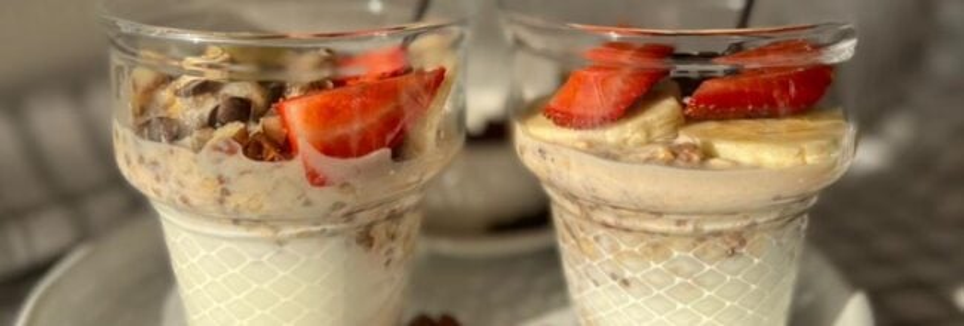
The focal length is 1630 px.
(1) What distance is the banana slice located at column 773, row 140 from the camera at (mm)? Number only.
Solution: 374
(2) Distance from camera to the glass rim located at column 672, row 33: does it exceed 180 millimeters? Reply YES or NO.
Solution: YES
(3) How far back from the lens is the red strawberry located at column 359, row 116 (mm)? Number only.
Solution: 370
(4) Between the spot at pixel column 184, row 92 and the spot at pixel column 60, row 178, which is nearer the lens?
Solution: spot at pixel column 184, row 92
